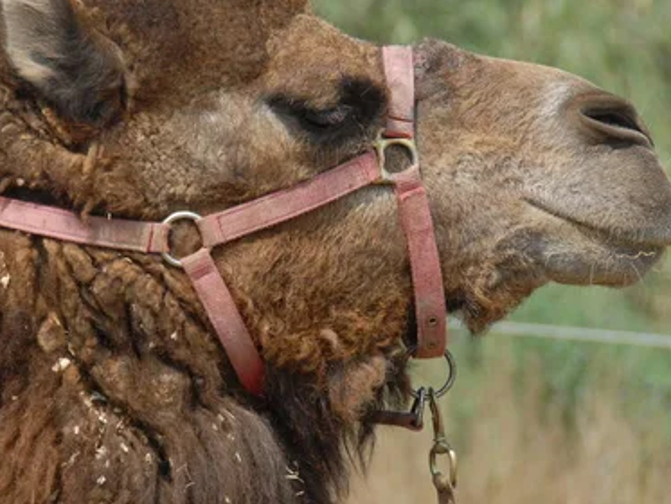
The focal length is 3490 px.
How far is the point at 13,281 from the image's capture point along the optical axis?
7290 millimetres

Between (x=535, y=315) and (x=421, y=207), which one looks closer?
(x=421, y=207)

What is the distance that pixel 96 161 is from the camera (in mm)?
7544

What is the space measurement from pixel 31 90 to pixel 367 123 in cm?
87

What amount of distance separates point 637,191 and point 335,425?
88 cm

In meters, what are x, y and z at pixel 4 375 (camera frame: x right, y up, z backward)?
(-0.68, -0.25, -7.20)

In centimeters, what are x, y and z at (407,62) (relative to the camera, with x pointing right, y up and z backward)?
(17, 45, -825)

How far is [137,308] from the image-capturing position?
7.39 meters

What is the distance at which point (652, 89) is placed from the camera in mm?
20988

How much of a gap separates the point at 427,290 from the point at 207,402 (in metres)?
0.70

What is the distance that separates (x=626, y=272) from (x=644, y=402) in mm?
10841

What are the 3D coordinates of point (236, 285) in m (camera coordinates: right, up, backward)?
(-0.22, -0.07, -7.62)

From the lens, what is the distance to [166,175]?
7.64 metres

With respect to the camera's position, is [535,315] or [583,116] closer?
[583,116]

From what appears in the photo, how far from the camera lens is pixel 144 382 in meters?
7.31

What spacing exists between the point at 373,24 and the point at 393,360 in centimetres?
1660

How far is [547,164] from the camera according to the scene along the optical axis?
808 cm

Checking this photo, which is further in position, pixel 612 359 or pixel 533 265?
pixel 612 359

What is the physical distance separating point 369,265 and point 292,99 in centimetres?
41

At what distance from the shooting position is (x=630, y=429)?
18166 mm

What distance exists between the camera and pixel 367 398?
307 inches
